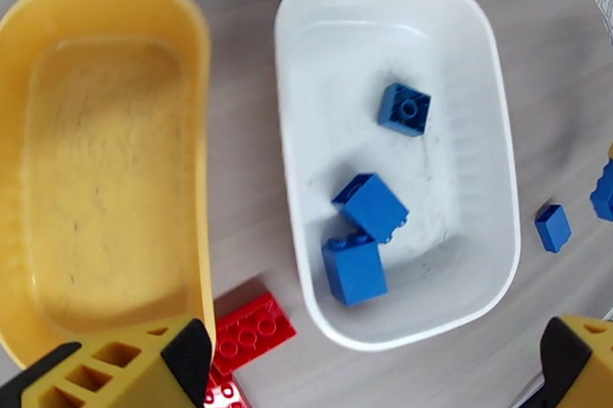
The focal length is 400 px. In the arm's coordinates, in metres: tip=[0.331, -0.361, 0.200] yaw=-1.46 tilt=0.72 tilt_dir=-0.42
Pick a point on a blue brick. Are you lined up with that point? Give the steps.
Blue brick: at (365, 201)
Where the gripper would land if lowered straight down: (255, 261)
Offset right in the image ~ 0.068 m
Offset up in the image ~ 0.043 m
Image right, in the arm's axes = (cos(yaw), sin(yaw)) = (cos(-1.46), sin(-1.46)) = (0.111, -0.994)
Image up, in the arm's axes = (-sin(yaw), cos(yaw)) = (0.994, 0.111)
Move = offset right * image right + offset up * image up = 0.068 * (0.111, -0.994) + 0.043 * (0.994, 0.111) = (0.050, -0.063) m
New position = tip + move = (0.331, -0.361) + (0.050, -0.063) = (0.381, -0.424) m
Distance to move = sqrt(0.050**2 + (-0.063)**2) = 0.080 m
Lined up (within 0.02 m)? 0.080 >= 0.02, so no
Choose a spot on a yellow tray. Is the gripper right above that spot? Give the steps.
Yellow tray: at (93, 243)
Where the gripper would land if lowered straight down: (255, 261)
Offset right in the image ~ -0.118 m
Offset up in the image ~ 0.007 m
Image right, in the arm's axes = (cos(yaw), sin(yaw)) = (cos(-1.46), sin(-1.46)) = (0.111, -0.994)
Image up, in the arm's axes = (-sin(yaw), cos(yaw)) = (0.994, 0.111)
Move = offset right * image right + offset up * image up = -0.118 * (0.111, -0.994) + 0.007 * (0.994, 0.111) = (-0.006, 0.118) m
New position = tip + move = (0.331, -0.361) + (-0.006, 0.118) = (0.325, -0.243) m
Distance to move = sqrt((-0.006)**2 + 0.118**2) = 0.118 m
Lined up (within 0.02 m)? 0.118 >= 0.02, so no
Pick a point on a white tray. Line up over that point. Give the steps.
White tray: at (357, 29)
Where the gripper would land if lowered straight down: (255, 261)
Offset right in the image ~ 0.070 m
Offset up in the image ~ 0.176 m
Image right, in the arm's axes = (cos(yaw), sin(yaw)) = (cos(-1.46), sin(-1.46)) = (0.111, -0.994)
Image up, in the arm's axes = (-sin(yaw), cos(yaw)) = (0.994, 0.111)
Move = offset right * image right + offset up * image up = 0.070 * (0.111, -0.994) + 0.176 * (0.994, 0.111) = (0.183, -0.050) m
New position = tip + move = (0.331, -0.361) + (0.183, -0.050) = (0.514, -0.411) m
Distance to move = sqrt(0.183**2 + (-0.050)**2) = 0.190 m
Lined up before moving (within 0.02 m)? 0.190 >= 0.02, so no
